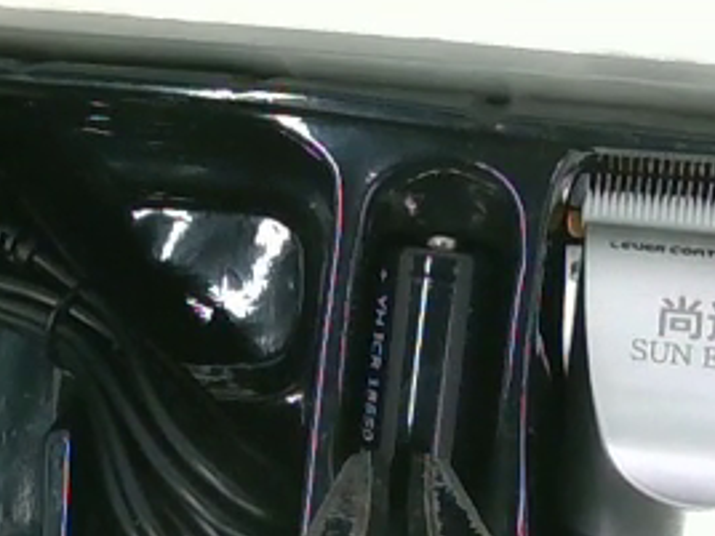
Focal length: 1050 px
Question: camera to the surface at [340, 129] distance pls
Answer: Approximately 15.1 centimeters.

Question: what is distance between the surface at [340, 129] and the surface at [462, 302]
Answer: Approximately 3.0 centimeters.

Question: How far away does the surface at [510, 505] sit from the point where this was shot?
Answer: Approximately 14.9 centimeters.

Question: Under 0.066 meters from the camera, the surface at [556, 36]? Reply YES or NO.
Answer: NO.

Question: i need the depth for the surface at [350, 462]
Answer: Approximately 14.2 centimeters.

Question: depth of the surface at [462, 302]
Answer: Approximately 15.1 centimeters.

